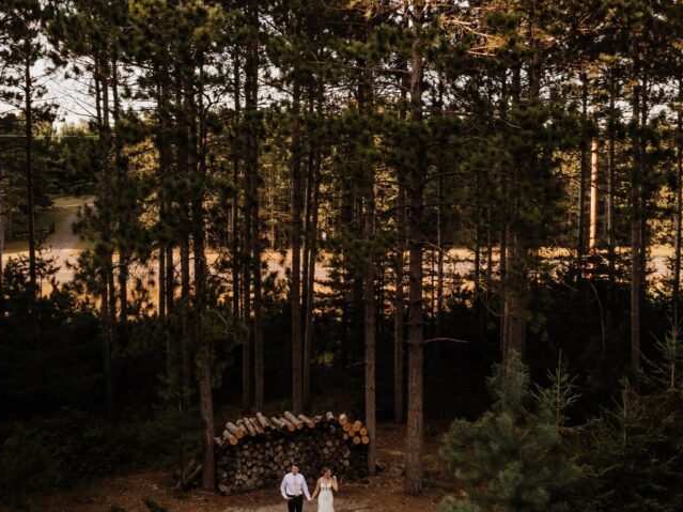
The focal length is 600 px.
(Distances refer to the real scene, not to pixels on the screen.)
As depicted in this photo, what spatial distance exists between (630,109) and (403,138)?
8.93m

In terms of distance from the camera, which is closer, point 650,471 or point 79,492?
point 650,471

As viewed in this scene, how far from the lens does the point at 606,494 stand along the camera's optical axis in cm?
760

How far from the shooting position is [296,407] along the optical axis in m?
16.4

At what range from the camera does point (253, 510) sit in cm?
1361

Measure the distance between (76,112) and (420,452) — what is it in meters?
12.9

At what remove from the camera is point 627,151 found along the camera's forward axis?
13229 mm

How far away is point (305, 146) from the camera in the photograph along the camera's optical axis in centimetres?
1460

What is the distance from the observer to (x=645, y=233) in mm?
22906

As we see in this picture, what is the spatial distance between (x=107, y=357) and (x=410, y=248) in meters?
9.59

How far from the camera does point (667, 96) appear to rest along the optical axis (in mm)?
17878

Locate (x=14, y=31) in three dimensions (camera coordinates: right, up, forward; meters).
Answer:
(-9.25, 6.34, 16.42)

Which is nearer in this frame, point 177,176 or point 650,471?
point 650,471

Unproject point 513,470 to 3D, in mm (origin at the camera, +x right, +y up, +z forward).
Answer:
(1957, -2446, 7127)

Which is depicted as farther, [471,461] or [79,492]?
[79,492]

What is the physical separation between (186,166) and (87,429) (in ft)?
25.2

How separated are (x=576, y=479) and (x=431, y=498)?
24.7ft

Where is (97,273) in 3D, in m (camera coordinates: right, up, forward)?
(-4.50, -0.31, 10.99)

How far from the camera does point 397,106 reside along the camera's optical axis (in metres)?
12.2

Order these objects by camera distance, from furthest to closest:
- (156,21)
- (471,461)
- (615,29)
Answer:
(615,29), (156,21), (471,461)

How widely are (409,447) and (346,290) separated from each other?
6.79m

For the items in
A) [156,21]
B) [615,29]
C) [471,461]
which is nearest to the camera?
[471,461]

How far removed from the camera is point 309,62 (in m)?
12.9
